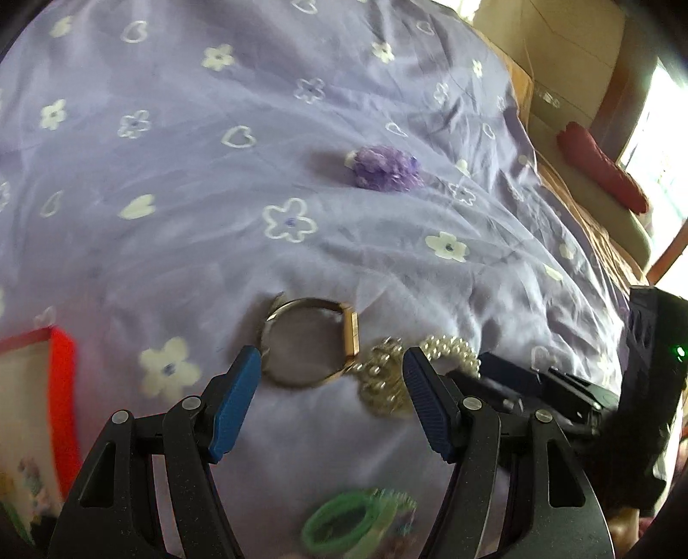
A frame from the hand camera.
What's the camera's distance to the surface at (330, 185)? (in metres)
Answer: 0.250
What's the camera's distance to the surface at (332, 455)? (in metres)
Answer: 0.126
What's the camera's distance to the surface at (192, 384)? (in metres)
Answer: 0.133
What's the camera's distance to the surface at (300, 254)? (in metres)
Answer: 0.194
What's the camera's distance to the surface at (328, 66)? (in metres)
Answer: 0.283
